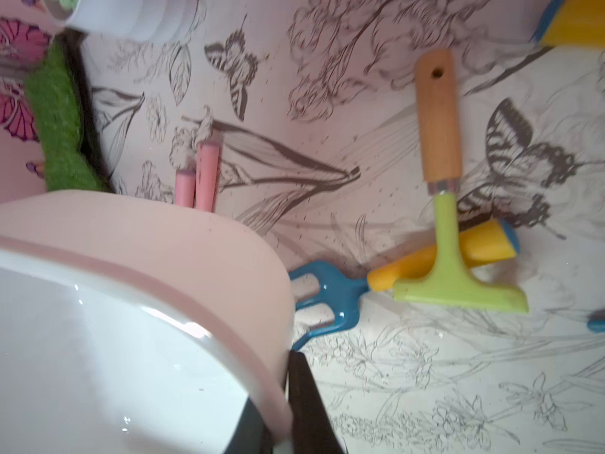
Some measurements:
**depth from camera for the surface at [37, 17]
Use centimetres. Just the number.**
40.4

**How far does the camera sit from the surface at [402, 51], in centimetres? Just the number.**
19.7

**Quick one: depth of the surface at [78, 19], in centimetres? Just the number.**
21.5

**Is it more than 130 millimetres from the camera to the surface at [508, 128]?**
Yes.

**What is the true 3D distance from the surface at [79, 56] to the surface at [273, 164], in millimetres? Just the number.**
466

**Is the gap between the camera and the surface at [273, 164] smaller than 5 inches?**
No.

